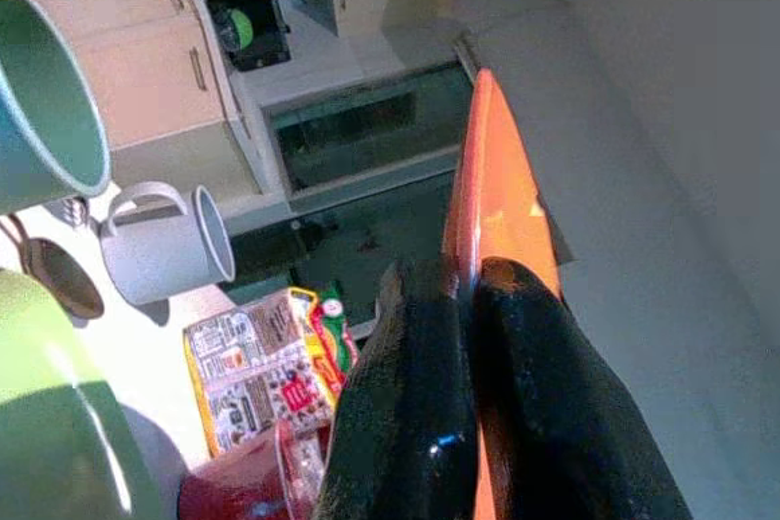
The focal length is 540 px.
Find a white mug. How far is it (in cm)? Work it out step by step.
Location: (161, 254)
Edges: (104, 254), (222, 221)
Size in pixels = √((222 - 104)² + (254 - 221)²) = 123 px
Actual size ≈ 10.1 cm
Depth = focal length · actual size / size in pixels = 540 · 10.1 / 123 = 44.3 cm
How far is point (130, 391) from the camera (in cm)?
37.6
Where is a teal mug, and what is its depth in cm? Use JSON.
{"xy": [62, 117], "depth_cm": 24.6}
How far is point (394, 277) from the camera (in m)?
0.087
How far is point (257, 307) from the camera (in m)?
0.542
